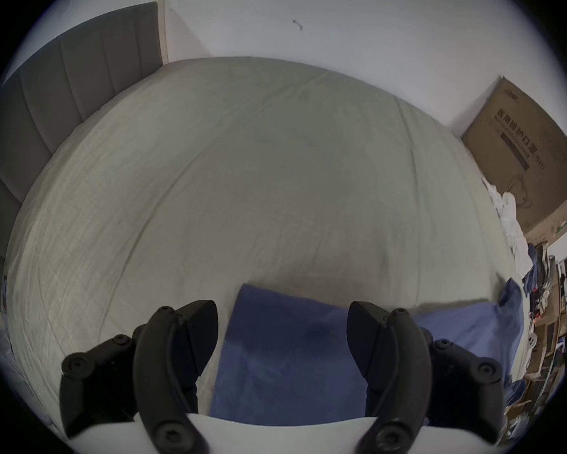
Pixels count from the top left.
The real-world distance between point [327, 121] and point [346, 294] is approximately 26.1cm.
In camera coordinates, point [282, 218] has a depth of 16.1cm.
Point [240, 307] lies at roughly 12.2cm from the camera.
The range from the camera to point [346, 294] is 13.7cm.
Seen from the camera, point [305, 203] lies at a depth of 17.3cm.
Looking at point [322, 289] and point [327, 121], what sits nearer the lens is point [322, 289].
